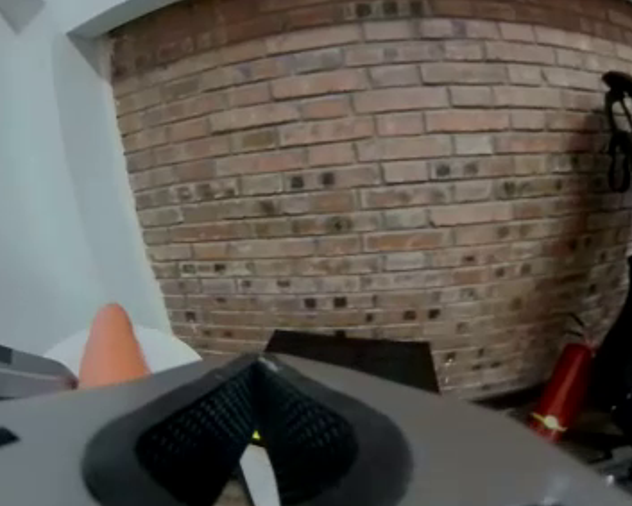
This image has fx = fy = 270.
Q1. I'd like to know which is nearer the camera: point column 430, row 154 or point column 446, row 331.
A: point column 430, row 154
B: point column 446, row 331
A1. A

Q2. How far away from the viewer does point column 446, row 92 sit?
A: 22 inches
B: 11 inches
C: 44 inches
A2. A

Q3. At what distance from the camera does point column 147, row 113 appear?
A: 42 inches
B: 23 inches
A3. B

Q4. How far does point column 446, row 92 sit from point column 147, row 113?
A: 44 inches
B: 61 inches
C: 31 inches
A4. C

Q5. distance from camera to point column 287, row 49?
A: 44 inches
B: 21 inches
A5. B

